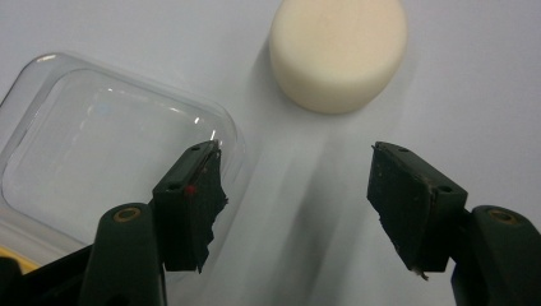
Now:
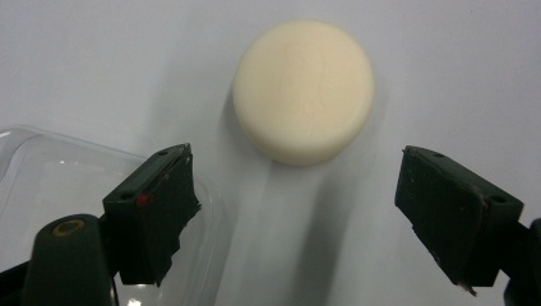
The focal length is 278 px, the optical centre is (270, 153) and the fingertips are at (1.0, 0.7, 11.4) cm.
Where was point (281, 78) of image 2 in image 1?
[319, 18]
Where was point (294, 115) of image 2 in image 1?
[328, 50]
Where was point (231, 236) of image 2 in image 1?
[249, 182]
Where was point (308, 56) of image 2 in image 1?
[347, 2]
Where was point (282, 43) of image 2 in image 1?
out of view
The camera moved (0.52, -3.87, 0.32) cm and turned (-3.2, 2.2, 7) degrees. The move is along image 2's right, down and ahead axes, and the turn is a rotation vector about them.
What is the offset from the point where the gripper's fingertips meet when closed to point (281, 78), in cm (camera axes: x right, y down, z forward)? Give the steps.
Same point in image 1: (319, 18)
Lens distortion: small
Without the rotation = (319, 18) rotated by (3.2, -2.2, -7) degrees = (291, -5)
Parallax in y = -5 − 78 = -83 px
Pixels from centre = -5 − 153 = -158 px
Depth = (focal length × move down − pixels from centre × move ahead) / parallax = (278 × (-3.87) − (-158) × 0.32) / (-83) = (-1075.86 − (-50.56)) / (-83) = -1025.3 / (-83) = 12.4 cm
Right of the camera = (x − centre x) × depth / focal length = (281 − 270) × 12.4 / 278 = 0.5 cm
Down from the camera = (y − centre y) × depth / focal length = (78 − 153) × 12.4 / 278 = -3.3 cm
Offset = (right, down, depth) − fingertips = (0.5, -3.3, 12.4) − (1.0, 0.7, 11.4) = (-0.5, -4.0, 1.0) cm
Would closing now pinch that exact spot? no
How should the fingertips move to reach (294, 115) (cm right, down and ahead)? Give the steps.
Same point in image 1: (328, 50)
Lens distortion: small
Without the rotation = (328, 50) rotated by (3.2, -2.2, -7) degrees = (304, 27)
Parallax in y = 27 − 115 = -88 px
Pixels from centre = 27 − 153 = -126 px
Depth = (focal length × move down − pixels from centre × move ahead) / parallax = (278 × (-3.87) − (-126) × 0.32) / (-88) = (-1075.86 − (-40.32)) / (-88) = -1035.54 / (-88) = 11.8 cm
Right of the camera = (x − centre x) × depth / focal length = (294 − 270) × 11.8 / 278 = 1.0 cm
Down from the camera = (y − centre y) × depth / focal length = (115 − 153) × 11.8 / 278 = -1.6 cm
Offset = (right, down, depth) − fingertips = (1.0, -1.6, 11.8) − (1.0, 0.7, 11.4) = (0.0, -2.3, 0.4) cm
Would closing now pinch that exact spot? no
